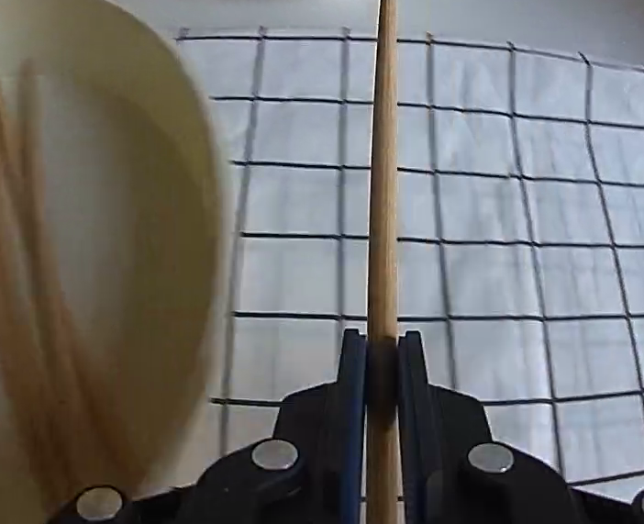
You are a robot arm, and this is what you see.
estimated depth of the spot at pixel (334, 225) (inches) = 10.5
the spot at pixel (601, 389) distance to camera (inches) = 9.1
depth of the spot at pixel (502, 473) (inches) = 3.0
